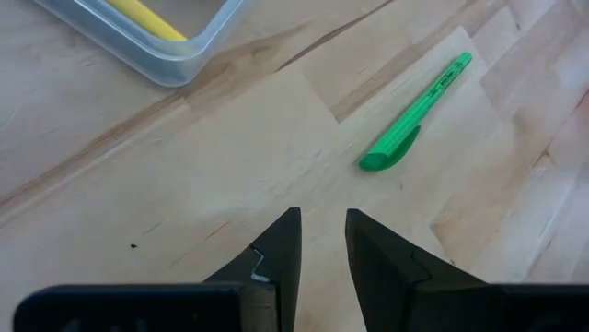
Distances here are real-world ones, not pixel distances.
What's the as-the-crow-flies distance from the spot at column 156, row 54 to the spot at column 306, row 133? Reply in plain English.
My estimate is 8.0 cm.
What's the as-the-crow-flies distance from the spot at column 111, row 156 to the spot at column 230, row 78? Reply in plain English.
My estimate is 6.5 cm.
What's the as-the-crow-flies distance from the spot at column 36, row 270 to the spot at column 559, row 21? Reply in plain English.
My estimate is 46.3 cm.
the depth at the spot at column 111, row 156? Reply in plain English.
12.4 cm, roughly.
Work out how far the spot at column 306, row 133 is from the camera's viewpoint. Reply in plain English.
Somewhere near 16.4 cm.
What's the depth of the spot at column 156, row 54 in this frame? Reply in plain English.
It's roughly 12.8 cm from the lens.
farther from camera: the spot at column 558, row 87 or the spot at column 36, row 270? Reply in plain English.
The spot at column 558, row 87 is further.
